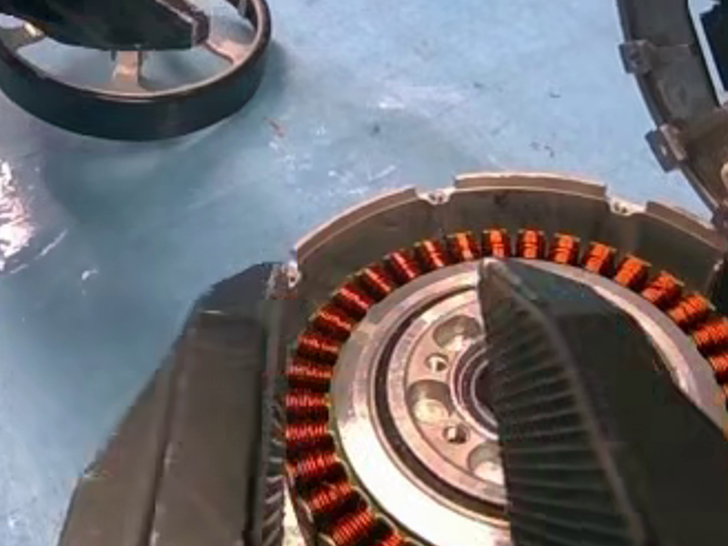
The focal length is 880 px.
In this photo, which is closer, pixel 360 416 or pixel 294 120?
pixel 360 416

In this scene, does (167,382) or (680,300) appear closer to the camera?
(167,382)

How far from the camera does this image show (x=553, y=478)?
0.08m

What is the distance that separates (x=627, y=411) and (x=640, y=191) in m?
0.16

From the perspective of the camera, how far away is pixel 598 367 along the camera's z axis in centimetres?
7.8

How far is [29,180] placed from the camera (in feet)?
0.78

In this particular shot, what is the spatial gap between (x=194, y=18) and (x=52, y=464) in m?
0.10

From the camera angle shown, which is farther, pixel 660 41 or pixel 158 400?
pixel 660 41

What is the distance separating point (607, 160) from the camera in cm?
22.8

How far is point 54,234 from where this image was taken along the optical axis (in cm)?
22.3

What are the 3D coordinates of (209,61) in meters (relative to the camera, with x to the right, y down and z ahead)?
(-0.049, -0.068, 0.272)

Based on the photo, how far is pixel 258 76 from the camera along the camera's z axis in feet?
0.84

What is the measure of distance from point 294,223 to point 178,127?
4.9 cm

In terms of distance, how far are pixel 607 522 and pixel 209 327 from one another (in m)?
0.04

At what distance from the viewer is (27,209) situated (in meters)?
0.23

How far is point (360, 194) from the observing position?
22.7 cm

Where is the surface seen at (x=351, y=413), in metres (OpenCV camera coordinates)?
(-0.002, 0.023, 0.147)
